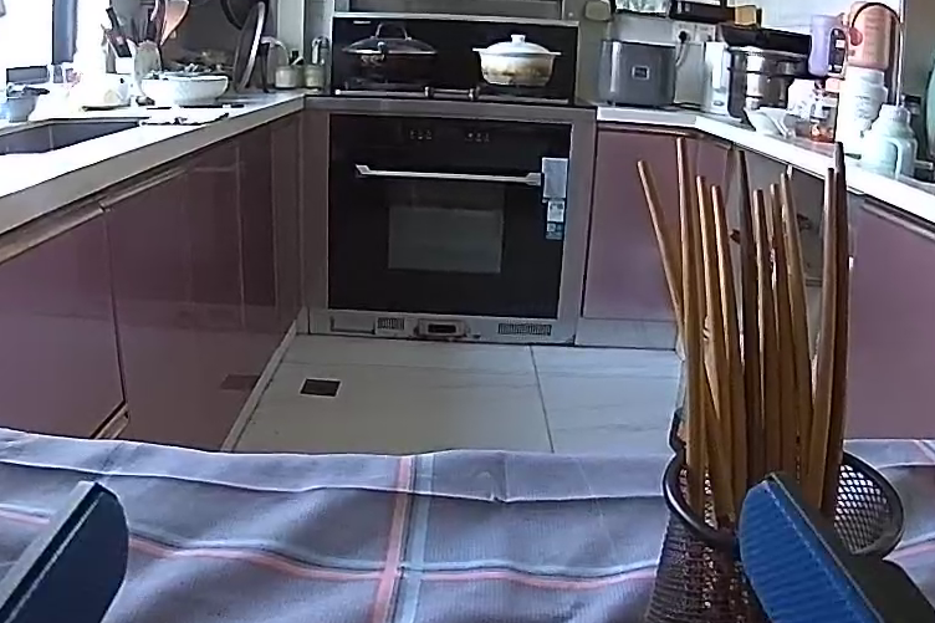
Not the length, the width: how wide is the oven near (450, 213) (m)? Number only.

0.86

